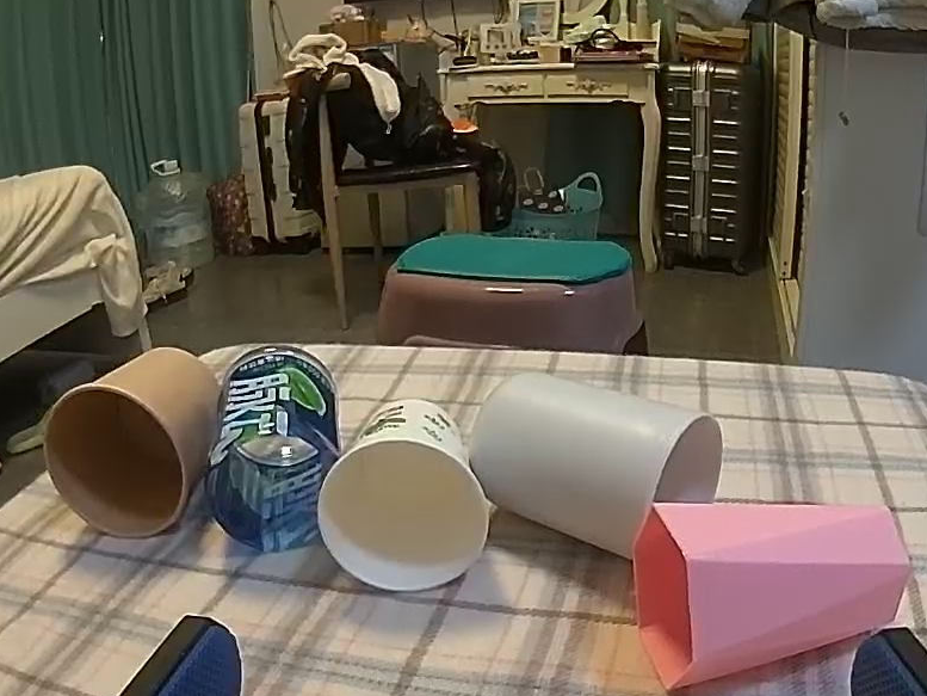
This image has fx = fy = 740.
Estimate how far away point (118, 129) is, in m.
3.177
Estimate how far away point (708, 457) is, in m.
0.328
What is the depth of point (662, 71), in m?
2.179
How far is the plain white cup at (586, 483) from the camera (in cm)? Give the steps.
Physical span ≈ 6.6 cm
Endpoints: (573, 537), (611, 389)
Apparent span = √((611 - 573)² + (537 - 389)²) = 153 px
Distance from the camera = focal length × physical span / apparent span = 740 × 6.6 / 153 = 31.9 cm
